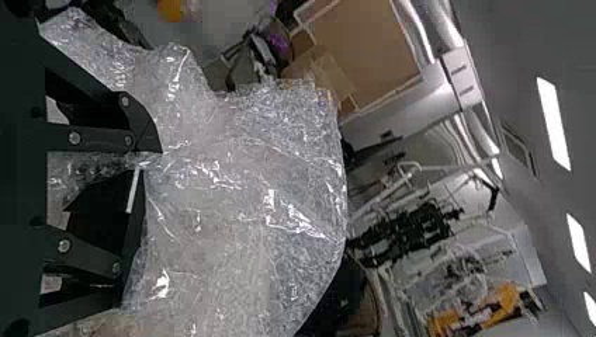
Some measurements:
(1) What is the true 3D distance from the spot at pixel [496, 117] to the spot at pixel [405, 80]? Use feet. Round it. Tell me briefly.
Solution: About 7 feet, straight-line.
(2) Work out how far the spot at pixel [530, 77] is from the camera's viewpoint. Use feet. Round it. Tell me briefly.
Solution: 10 feet from the camera.
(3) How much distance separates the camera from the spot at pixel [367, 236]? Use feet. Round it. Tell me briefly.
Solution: Close to 10 feet.
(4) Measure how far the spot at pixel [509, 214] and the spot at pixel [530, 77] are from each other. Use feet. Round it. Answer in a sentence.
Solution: I'd say 12 feet.
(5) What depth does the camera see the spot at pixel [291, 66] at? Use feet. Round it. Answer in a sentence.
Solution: It's roughly 6 feet from the lens.
